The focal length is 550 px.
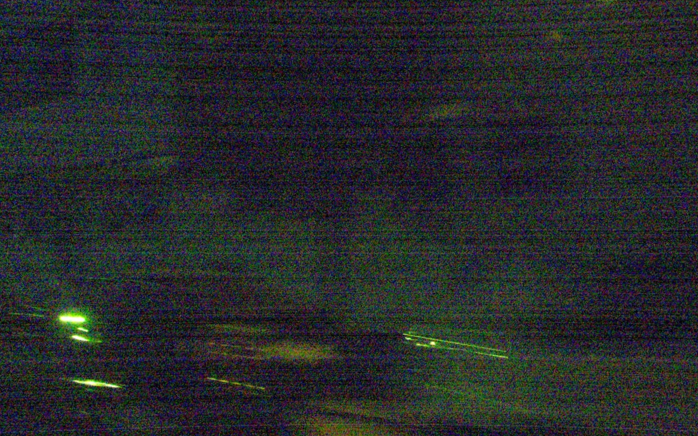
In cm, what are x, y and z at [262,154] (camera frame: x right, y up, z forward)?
(-132, 92, 856)

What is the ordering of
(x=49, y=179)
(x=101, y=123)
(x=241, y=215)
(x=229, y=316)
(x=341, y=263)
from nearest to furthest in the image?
(x=229, y=316)
(x=341, y=263)
(x=241, y=215)
(x=101, y=123)
(x=49, y=179)

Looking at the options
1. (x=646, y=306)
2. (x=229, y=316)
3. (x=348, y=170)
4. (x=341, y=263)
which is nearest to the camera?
(x=646, y=306)

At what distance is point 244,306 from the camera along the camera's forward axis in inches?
166

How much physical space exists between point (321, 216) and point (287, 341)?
15.5ft

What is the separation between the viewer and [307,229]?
10.6 m

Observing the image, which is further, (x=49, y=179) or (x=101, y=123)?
(x=49, y=179)

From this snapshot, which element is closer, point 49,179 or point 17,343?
point 17,343

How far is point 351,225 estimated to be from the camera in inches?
395

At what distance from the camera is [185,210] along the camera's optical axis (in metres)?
12.5

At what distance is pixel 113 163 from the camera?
12627mm

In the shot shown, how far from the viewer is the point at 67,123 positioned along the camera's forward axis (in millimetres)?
13399

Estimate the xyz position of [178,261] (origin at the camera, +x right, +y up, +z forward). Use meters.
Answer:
(-3.84, -0.95, 12.52)

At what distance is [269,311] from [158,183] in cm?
981

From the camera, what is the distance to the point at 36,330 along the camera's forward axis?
4842 mm

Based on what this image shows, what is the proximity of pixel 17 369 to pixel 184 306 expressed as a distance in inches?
78.0

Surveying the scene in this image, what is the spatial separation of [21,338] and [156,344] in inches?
68.7

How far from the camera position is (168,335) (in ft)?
12.8

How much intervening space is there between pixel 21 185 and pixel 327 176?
10.2 metres

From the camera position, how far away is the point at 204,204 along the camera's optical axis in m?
12.2

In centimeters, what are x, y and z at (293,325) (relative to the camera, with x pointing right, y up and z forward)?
(-45, -85, 448)

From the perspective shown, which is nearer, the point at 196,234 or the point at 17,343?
the point at 17,343

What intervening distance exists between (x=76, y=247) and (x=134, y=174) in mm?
3880
